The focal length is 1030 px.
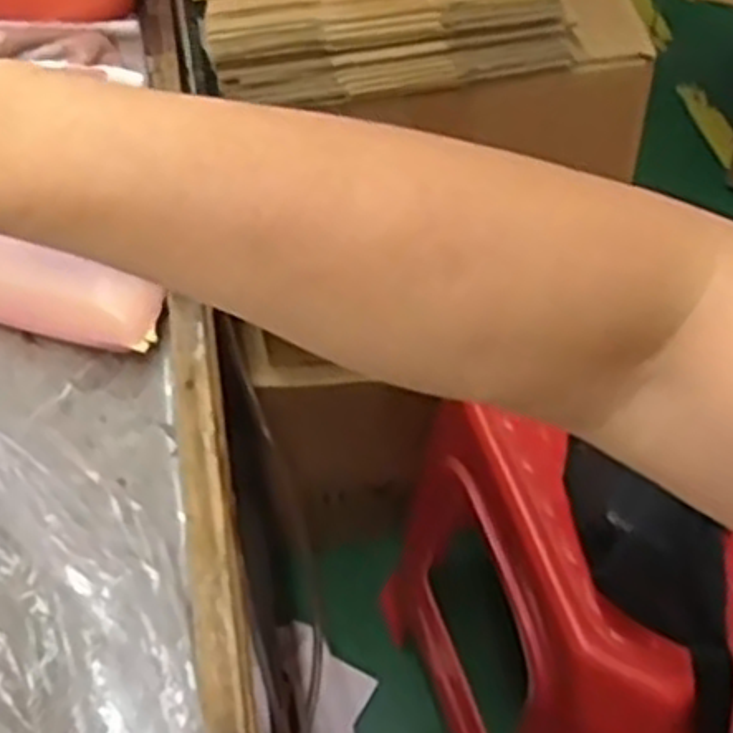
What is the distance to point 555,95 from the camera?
745mm

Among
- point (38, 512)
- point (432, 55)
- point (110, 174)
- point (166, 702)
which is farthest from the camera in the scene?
point (432, 55)

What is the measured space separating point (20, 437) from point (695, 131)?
4.600 feet

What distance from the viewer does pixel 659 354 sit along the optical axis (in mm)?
307

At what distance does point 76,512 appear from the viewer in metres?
0.534

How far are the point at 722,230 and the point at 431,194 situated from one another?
0.290ft

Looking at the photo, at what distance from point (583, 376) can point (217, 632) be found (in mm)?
249

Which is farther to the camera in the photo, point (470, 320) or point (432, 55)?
point (432, 55)

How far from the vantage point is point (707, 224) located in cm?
31.5

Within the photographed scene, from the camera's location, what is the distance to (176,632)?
493mm

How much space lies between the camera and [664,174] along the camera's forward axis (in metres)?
1.705

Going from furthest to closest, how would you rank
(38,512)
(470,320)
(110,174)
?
(38,512) → (470,320) → (110,174)

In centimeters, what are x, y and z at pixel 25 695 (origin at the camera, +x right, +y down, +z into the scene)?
(-15.9, 15.1, 49.7)

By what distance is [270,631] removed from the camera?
1159mm

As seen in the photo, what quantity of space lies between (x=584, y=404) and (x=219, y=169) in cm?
13.1

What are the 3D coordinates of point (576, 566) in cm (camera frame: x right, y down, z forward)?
(13.3, 12.4, 70.7)

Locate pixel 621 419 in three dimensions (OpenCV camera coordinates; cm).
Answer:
(7.5, 1.4, 32.2)

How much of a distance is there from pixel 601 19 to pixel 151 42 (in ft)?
1.123

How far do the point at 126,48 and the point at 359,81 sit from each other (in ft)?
0.590

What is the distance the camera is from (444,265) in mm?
292

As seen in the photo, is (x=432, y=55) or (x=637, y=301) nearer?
(x=637, y=301)

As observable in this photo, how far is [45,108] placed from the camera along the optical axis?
10.62 inches

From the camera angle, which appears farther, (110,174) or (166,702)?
(166,702)
